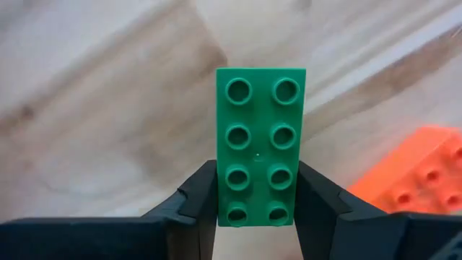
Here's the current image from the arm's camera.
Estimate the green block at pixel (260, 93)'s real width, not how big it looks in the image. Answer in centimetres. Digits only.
3.0
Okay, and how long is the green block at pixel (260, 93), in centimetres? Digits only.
6.0
